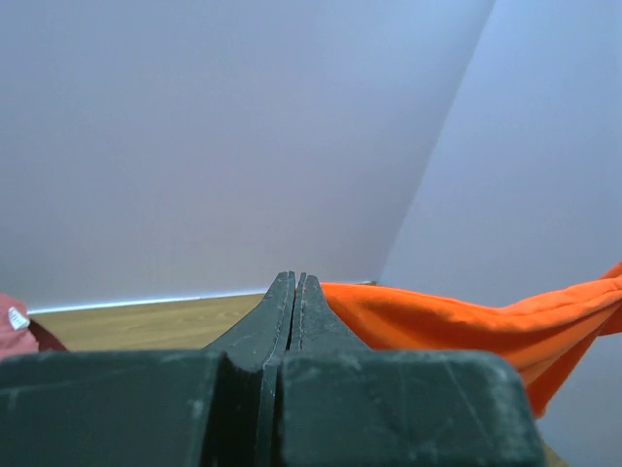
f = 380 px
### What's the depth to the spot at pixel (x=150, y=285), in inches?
About 30.5 inches.

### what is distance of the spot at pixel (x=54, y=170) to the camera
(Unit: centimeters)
Looks like 57.6 centimeters.

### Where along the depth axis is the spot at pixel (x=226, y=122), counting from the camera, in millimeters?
About 674 millimeters from the camera.

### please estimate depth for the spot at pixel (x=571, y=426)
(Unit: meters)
Somewhere near 0.754 meters.

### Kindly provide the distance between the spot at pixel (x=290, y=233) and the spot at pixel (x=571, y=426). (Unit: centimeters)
The distance is about 70.6 centimeters.

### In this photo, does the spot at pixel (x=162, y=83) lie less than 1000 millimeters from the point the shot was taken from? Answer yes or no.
yes

